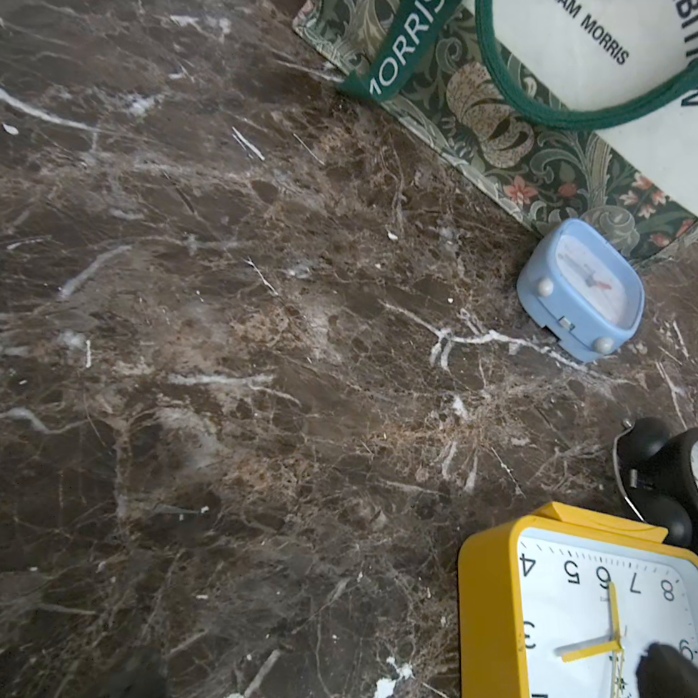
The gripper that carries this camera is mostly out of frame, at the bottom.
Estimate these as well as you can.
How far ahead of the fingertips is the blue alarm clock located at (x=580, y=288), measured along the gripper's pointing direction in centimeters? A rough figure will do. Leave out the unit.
28
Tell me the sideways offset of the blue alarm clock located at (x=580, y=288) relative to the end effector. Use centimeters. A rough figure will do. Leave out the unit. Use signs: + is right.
13
